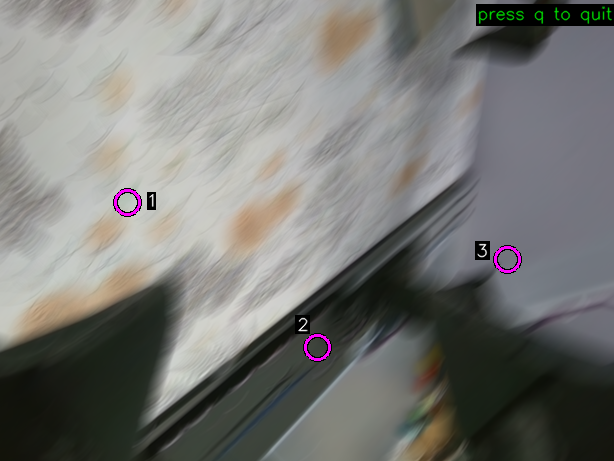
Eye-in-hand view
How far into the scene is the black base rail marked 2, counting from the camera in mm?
461 millimetres.
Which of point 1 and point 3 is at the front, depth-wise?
Point 1.
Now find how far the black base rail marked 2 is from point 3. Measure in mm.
470 millimetres.
